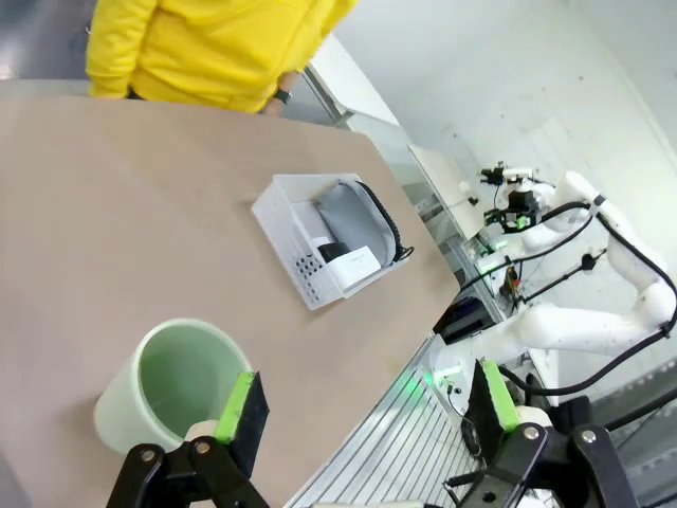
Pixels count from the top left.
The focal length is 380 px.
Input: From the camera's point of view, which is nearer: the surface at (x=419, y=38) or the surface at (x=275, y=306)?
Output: the surface at (x=275, y=306)
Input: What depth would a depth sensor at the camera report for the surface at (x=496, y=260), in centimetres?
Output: around 200.9 cm
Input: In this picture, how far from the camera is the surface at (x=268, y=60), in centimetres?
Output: around 65.5 cm
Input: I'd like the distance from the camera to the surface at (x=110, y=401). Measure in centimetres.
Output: around 22.9 cm
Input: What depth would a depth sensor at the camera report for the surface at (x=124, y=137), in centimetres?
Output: around 46.5 cm
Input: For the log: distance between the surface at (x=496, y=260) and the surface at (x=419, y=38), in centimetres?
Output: around 198.0 cm
